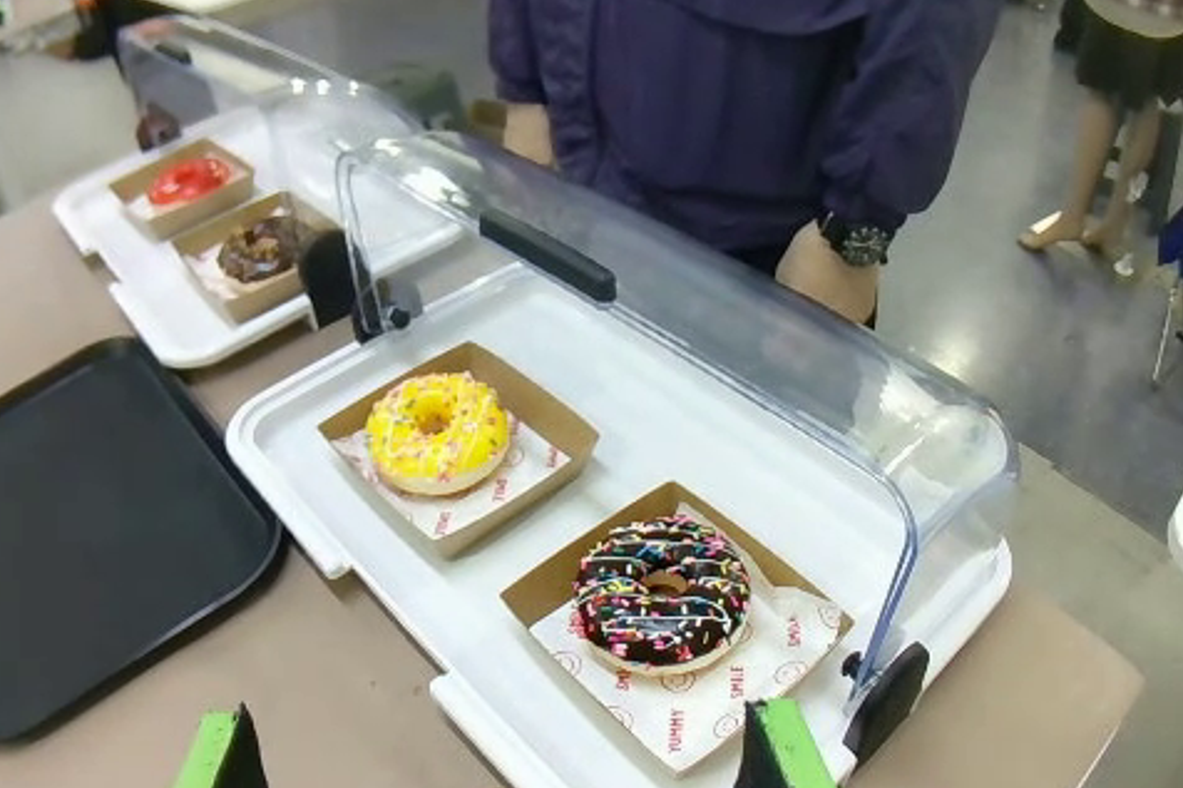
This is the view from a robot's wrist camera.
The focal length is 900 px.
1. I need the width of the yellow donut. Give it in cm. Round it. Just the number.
9
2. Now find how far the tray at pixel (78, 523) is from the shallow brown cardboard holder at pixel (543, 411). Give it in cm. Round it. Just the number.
34
